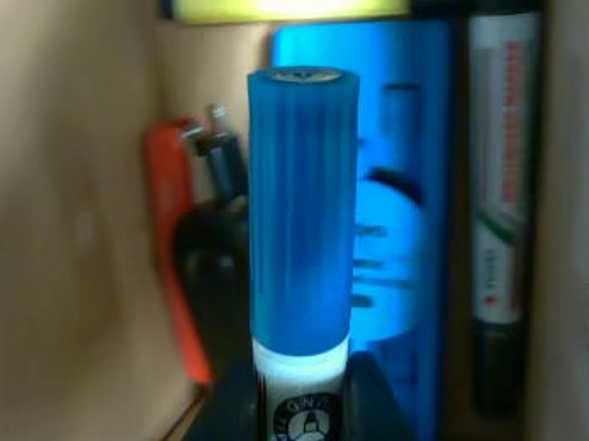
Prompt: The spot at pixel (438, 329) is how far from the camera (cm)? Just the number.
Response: 17.9

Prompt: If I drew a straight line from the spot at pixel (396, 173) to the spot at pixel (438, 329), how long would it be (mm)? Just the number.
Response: 54

